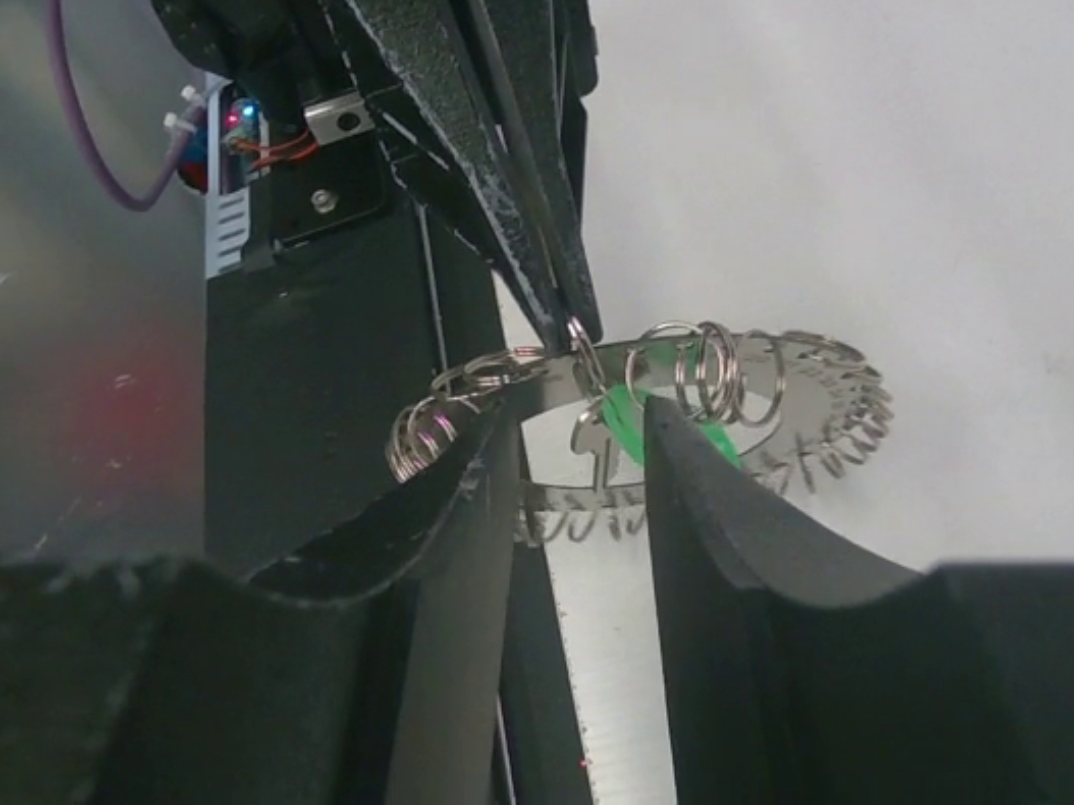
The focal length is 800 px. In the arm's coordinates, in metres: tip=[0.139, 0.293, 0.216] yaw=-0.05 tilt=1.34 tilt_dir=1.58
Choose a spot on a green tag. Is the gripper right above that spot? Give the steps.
Green tag: pixel (622, 418)
Where the gripper would land: (695, 577)
Error right in the picture ≈ 0.003 m
Error up in the picture ≈ 0.009 m
Picture right, in the arm's axes = (cos(yaw), sin(yaw)) = (cos(-0.05), sin(-0.05)) = (0.999, -0.050)
Picture up, in the arm's axes = (-sin(yaw), cos(yaw)) = (0.050, 0.999)
Move = error right × picture right + error up × picture up = 0.003 × (0.999, -0.050) + 0.009 × (0.050, 0.999) = (0.003, 0.009) m
Target = tip + move = (0.139, 0.293) + (0.003, 0.009) = (0.142, 0.302) m
Length of the move = √(0.003² + 0.009²) = 0.009 m
Lined up (within 0.02 m)? 0.009 < 0.02, so yes
